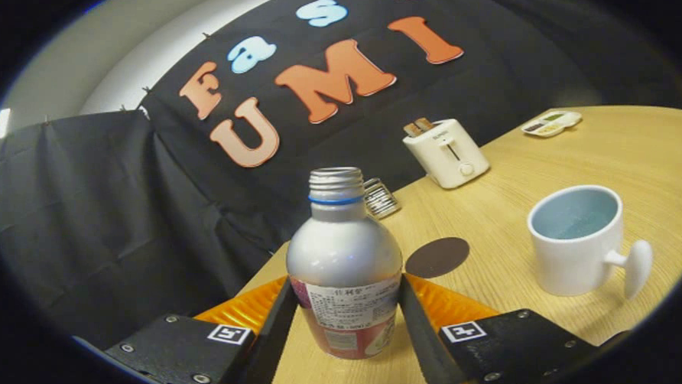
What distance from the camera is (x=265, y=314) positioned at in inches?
3.82

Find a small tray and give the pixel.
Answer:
[552,122]

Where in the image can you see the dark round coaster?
(436, 257)

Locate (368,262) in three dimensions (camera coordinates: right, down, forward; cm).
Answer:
(1.3, 3.7, 11.0)

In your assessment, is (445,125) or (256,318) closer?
(256,318)

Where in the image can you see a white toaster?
(446, 151)

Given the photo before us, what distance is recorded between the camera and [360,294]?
110 mm

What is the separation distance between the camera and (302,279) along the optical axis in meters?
0.115

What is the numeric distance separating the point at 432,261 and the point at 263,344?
253mm

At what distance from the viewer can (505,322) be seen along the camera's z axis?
0.066 meters

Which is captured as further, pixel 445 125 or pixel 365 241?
pixel 445 125

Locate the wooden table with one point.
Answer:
(608, 150)

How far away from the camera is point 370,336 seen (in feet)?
0.402

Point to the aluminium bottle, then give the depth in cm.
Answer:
(345,265), 10.8 cm

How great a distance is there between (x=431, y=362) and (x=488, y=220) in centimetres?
26.9

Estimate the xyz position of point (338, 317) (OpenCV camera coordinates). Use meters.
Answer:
(-0.001, 0.074, 0.115)

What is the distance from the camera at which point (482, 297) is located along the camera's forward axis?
0.175 metres

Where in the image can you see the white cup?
(578, 239)

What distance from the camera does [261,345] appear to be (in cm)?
7.3

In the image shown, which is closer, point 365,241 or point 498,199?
point 365,241

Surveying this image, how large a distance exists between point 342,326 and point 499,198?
1.006 ft

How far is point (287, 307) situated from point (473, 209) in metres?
0.310

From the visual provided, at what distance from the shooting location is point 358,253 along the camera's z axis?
0.111m
